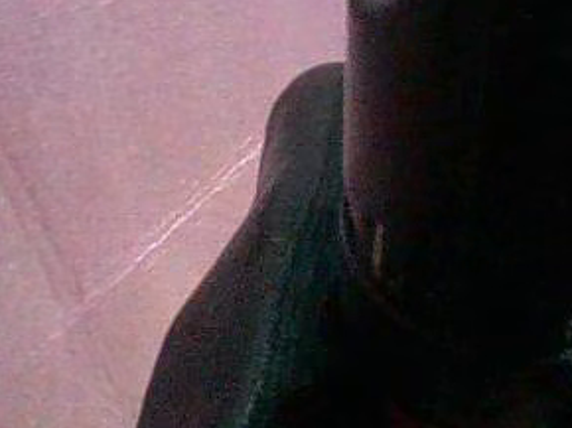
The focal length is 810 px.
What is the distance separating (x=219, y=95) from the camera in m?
0.25

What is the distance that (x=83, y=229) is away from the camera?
228 mm

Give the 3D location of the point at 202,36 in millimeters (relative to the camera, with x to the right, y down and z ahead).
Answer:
(-24, -51, 230)

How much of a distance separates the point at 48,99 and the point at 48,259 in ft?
0.15

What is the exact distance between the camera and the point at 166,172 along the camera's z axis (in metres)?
0.24

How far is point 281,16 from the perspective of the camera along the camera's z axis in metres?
0.26

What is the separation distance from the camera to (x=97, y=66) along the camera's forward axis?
0.20 meters

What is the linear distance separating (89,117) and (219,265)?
152 mm

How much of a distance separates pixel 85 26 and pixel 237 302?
14.9 cm

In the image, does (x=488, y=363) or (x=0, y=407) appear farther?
(x=0, y=407)

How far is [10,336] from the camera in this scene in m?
0.23

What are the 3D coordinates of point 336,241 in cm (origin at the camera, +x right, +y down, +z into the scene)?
(0.4, 0.2, 6.6)

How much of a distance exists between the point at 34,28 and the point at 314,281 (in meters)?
0.14

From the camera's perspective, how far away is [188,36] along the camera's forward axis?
0.738 ft

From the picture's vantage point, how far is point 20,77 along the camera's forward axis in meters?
0.19

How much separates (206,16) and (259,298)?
0.18 metres

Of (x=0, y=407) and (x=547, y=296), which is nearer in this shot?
(x=547, y=296)

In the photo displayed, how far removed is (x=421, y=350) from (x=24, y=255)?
0.17 meters

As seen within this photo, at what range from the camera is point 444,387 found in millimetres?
61

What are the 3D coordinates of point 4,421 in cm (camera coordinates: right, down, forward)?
(-7.6, 5.6, 24.0)

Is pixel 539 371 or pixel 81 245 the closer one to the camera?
pixel 539 371
